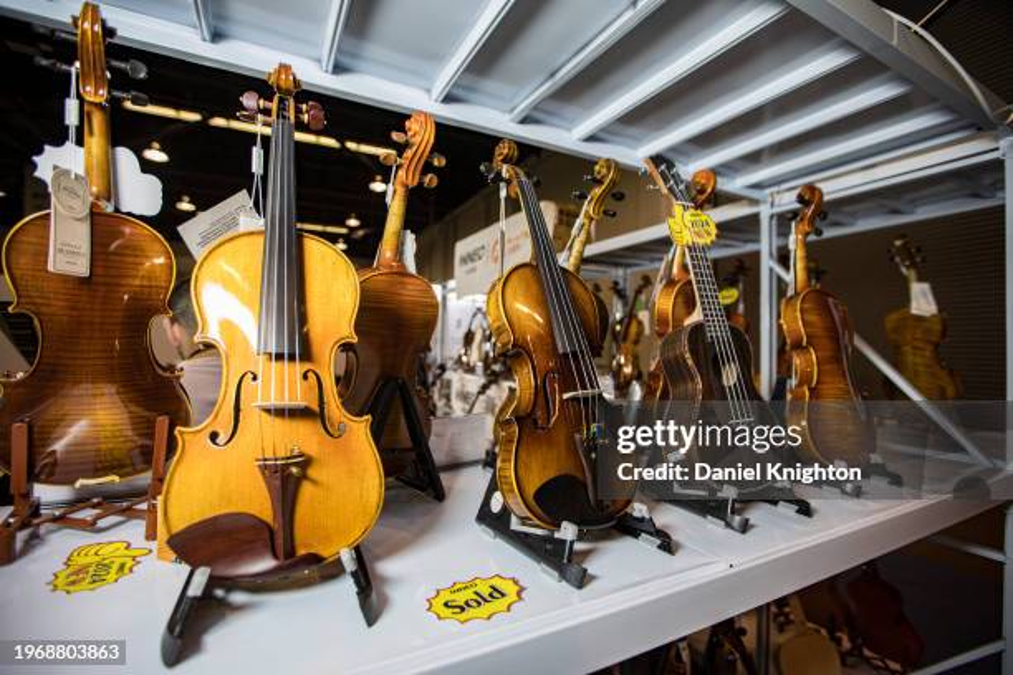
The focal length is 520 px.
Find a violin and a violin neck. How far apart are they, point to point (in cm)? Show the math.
Violin: at (273, 392), depth ≈ 57.0 cm
Violin neck: at (280, 255), depth ≈ 60.3 cm
Gap across the image ≈ 15.5 cm
Depth gap = 60.3 − 57.0 = 3.3 cm
Straight-line distance = √(gap across the image² + depth gap²) = √(15.5² + 3.3²) = 15.8 cm
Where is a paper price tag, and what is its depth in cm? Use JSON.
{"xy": [70, 224], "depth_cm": 63.2}
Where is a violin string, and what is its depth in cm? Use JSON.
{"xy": [285, 255], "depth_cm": 60.5}
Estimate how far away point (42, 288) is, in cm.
63.0
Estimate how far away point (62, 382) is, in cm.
64.0
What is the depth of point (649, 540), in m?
0.71
